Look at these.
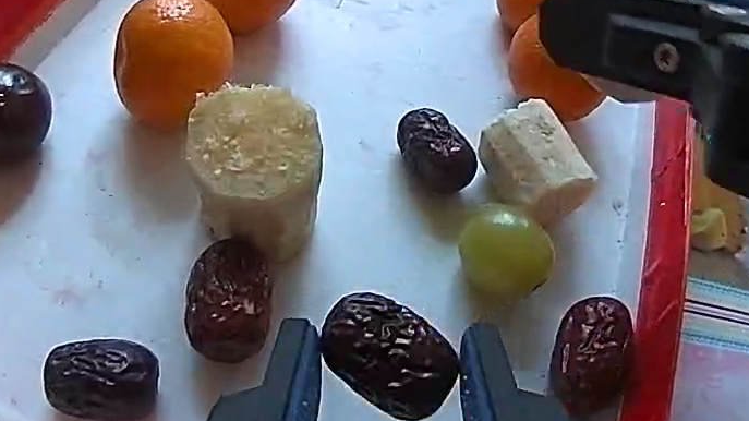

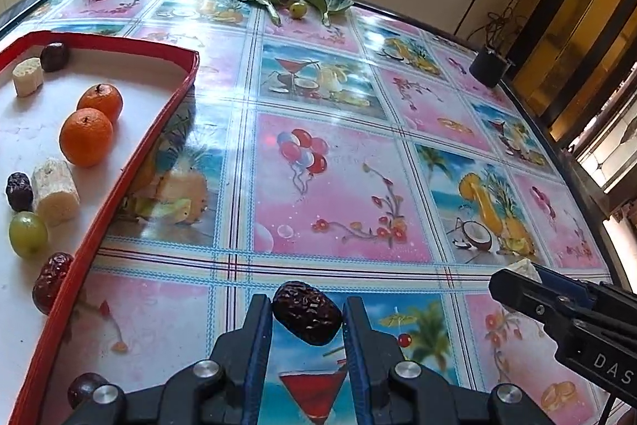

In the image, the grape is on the left.
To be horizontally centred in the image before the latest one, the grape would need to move left.
